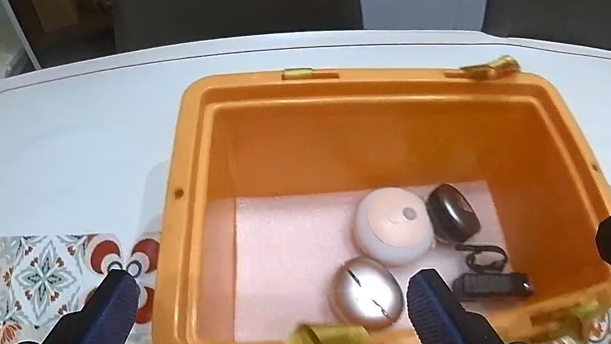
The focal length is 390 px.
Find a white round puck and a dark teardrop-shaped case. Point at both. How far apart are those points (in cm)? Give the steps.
White round puck: at (394, 224), depth ~ 30.0 cm
Dark teardrop-shaped case: at (451, 205), depth ~ 29.7 cm
Difference in the image plane ~ 5.3 cm
Depth difference = 30.0 - 29.7 = 0.3 cm
Total distance = sqrt(difference in the image plane**2 + depth difference**2) = sqrt(5.3**2 + 0.3**2) = 5.3 cm
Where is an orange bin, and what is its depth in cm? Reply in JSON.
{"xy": [365, 86], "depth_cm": 26.0}
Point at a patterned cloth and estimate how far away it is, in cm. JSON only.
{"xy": [26, 284], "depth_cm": 32.7}
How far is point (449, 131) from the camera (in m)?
0.291
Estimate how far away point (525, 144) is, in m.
0.281
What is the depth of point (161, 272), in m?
0.184
